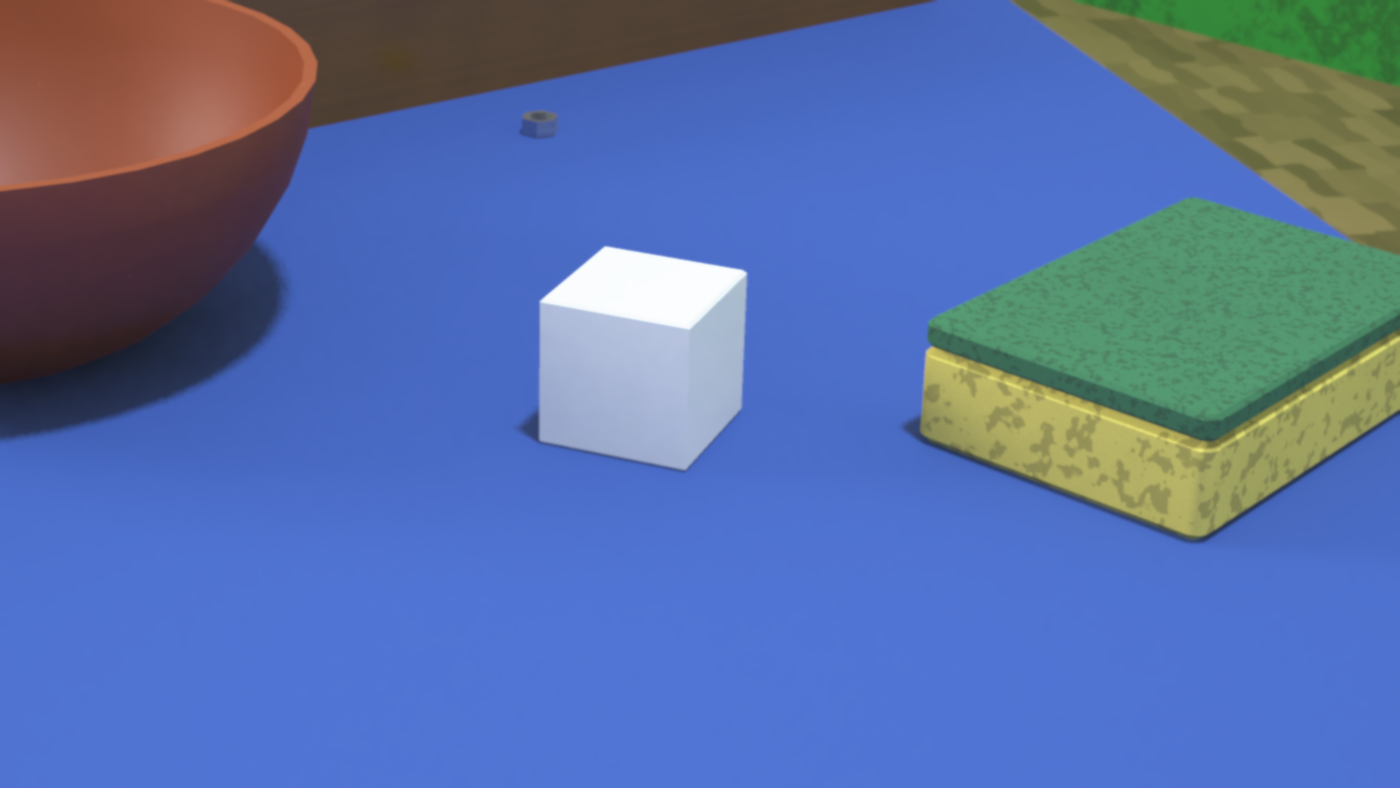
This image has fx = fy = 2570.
In terms of distance to the camera, between the cube seen at x=642, y=357 and the spot at pixel x=1093, y=237 the larger belongs to the spot at pixel x=1093, y=237.
Of the sponge seen at x=1172, y=364 and the nut seen at x=539, y=124, the shallower in depth is the sponge.
Of the spot at pixel x=1047, y=413 and the spot at pixel x=868, y=170, the more remote from the camera is the spot at pixel x=868, y=170.
In camera coordinates, the spot at pixel x=319, y=330 has a depth of 614 millimeters.
From the lens, the spot at pixel x=163, y=206 is about 539 millimeters away.
The camera's distance to the spot at pixel x=1116, y=385 comes out to 529 millimeters.
